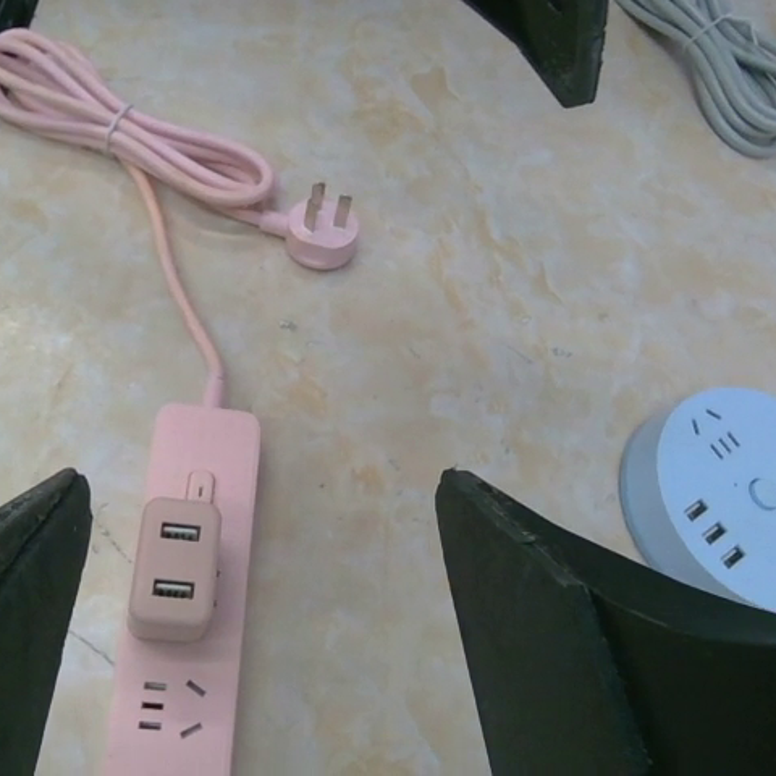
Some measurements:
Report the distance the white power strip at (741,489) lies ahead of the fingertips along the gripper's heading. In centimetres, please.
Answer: ~8.9 cm
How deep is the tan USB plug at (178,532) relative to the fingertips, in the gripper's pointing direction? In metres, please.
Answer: ~0.030 m
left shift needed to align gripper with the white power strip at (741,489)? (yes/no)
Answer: No
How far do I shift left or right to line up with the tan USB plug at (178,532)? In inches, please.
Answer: Left: 1.2 in
